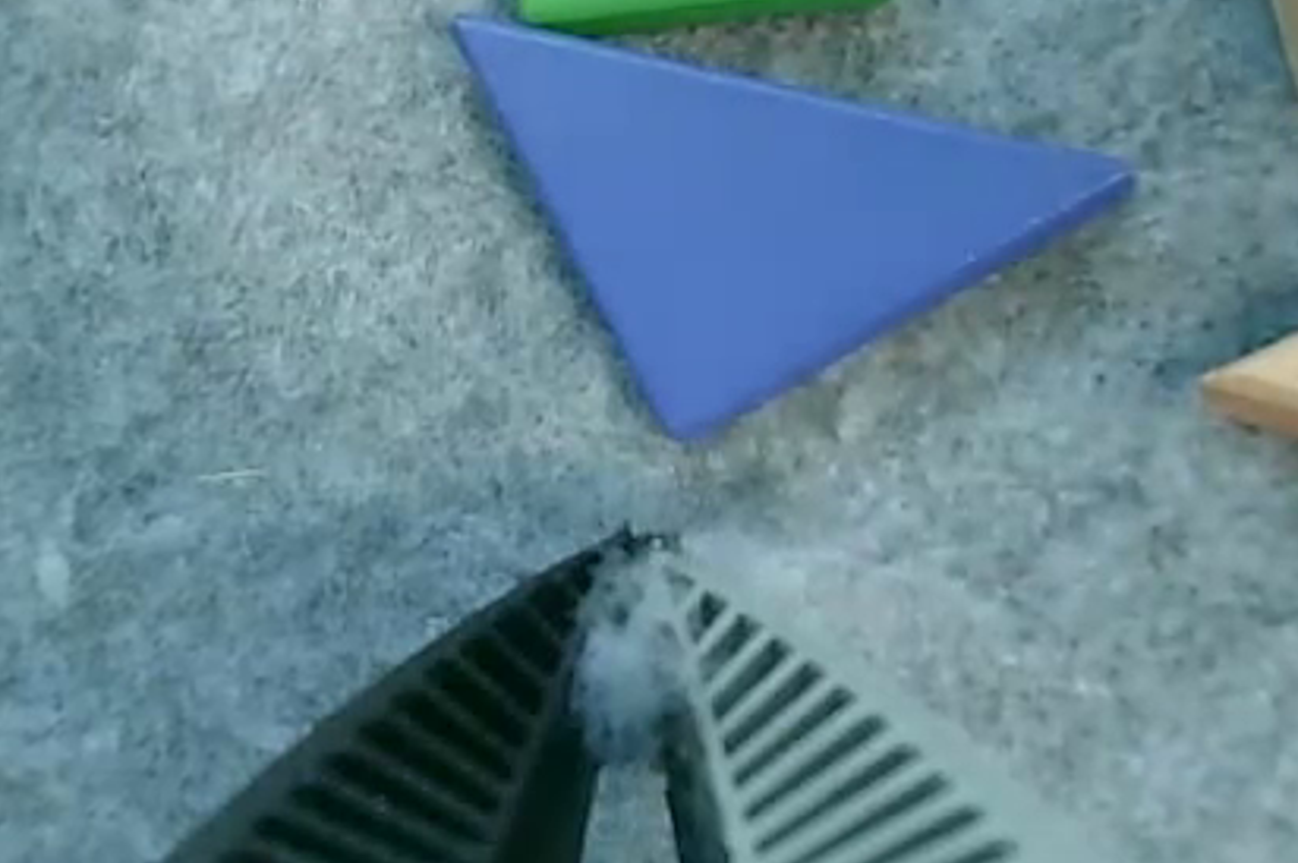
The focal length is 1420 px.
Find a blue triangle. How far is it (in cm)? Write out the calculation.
Position in the image: (754, 228)
Endpoints: (724, 424), (798, 89)
Span in the image = √((798 - 724)² + (424 - 89)²) = 343 px
Physical span ≈ 3.1 cm
Distance from the camera = focal length · physical span / span in the image = 1420 · 3.1 / 343 = 12.8 cm
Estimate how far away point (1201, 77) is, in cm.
12.9
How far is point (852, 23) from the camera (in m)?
0.135
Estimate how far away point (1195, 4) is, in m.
0.129
